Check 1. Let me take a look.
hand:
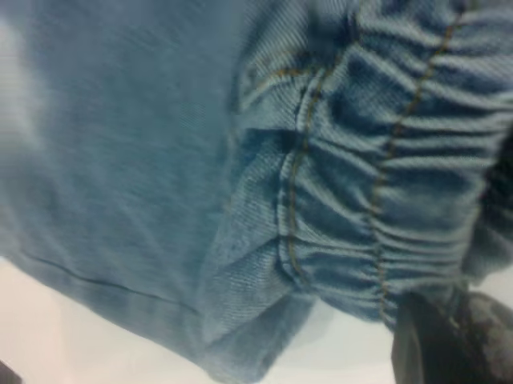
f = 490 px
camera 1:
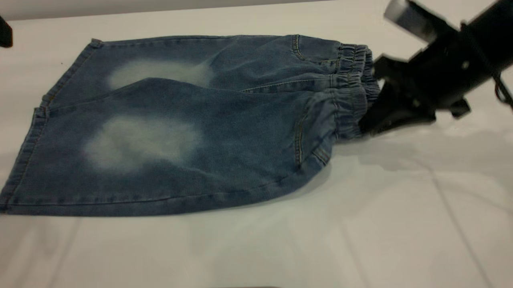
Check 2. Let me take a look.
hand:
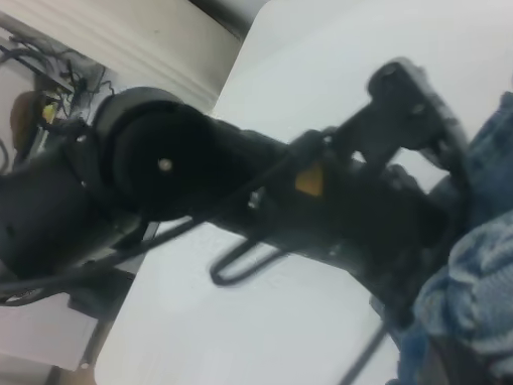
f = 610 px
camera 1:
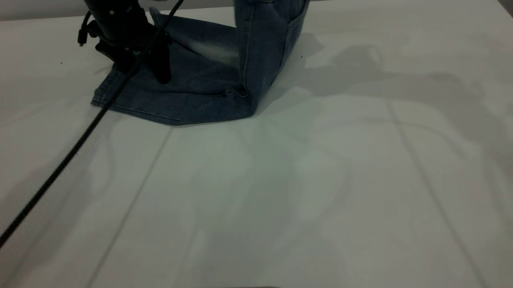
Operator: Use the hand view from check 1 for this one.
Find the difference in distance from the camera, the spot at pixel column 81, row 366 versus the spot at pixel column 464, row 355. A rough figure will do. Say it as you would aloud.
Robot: two hundred thirty-two millimetres
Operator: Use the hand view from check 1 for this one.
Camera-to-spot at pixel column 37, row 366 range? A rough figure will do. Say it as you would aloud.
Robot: three hundred fifty-four millimetres
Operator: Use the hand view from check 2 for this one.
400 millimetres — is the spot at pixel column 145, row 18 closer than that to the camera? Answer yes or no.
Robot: no
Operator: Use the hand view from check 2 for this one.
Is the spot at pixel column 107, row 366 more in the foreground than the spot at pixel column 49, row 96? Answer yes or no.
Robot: yes
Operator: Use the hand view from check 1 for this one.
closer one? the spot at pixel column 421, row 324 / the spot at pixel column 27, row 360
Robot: the spot at pixel column 421, row 324
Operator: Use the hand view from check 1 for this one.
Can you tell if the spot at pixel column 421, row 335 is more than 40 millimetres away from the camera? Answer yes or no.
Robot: yes
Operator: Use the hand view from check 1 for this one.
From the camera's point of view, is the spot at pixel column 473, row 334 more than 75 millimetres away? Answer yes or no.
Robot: yes
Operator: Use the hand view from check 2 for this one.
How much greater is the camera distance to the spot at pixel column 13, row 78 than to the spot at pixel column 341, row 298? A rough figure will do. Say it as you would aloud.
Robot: two thousand eighty-seven millimetres
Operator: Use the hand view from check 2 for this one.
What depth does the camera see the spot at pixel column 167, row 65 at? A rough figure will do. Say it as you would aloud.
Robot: nine hundred twenty-two millimetres
